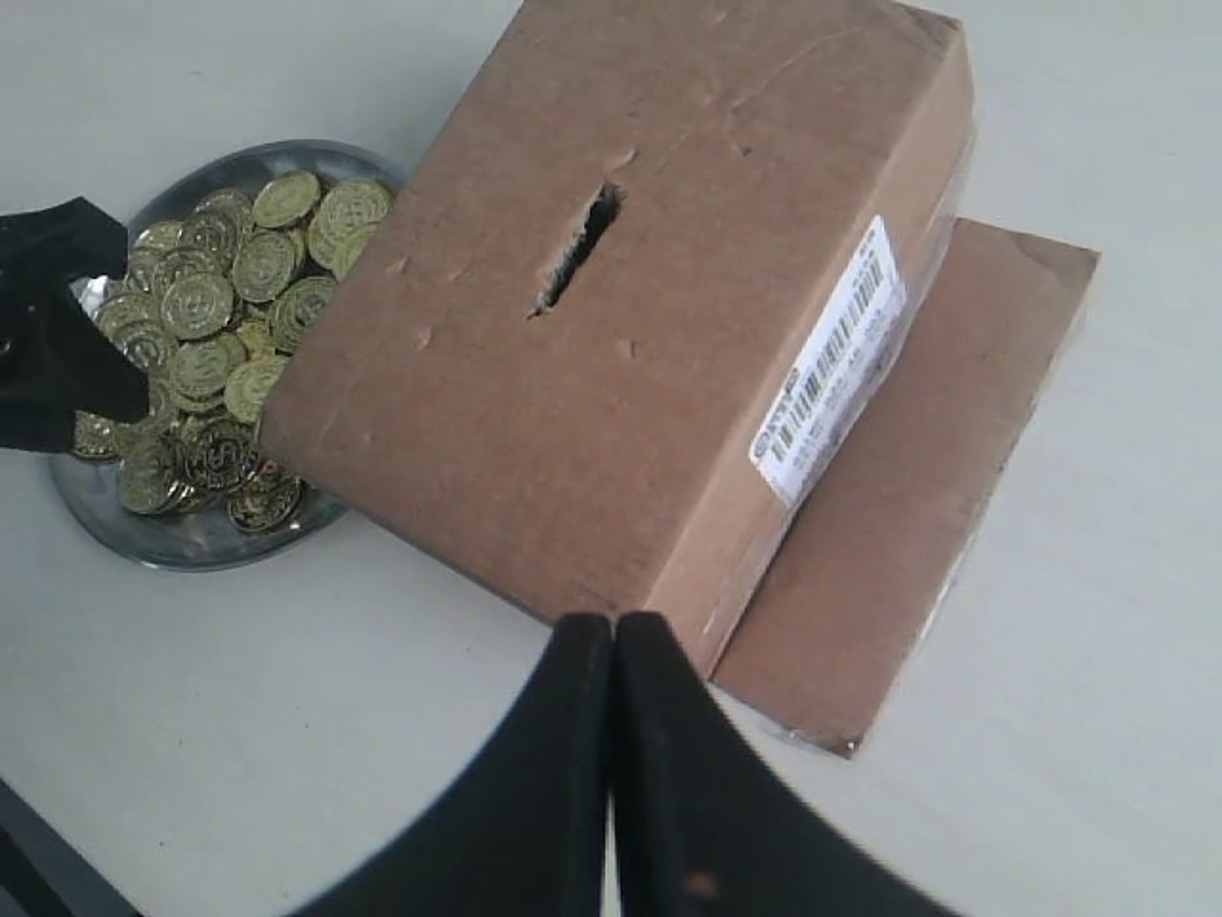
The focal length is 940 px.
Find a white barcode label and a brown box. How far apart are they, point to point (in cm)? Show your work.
White barcode label: pixel (795, 434), depth ≈ 26.3 cm
Brown box: pixel (566, 411), depth ≈ 25.0 cm
Gap across the image ≈ 6.4 cm
Depth gap = 26.3 − 25.0 = 1.3 cm
Straight-line distance = √(gap across the image² + depth gap²) = √(6.4² + 1.3²) = 6.5 cm
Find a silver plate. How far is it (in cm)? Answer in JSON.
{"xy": [180, 543], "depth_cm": 39.7}
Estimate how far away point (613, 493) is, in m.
0.238
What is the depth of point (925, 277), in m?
0.304
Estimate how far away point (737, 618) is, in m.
0.307
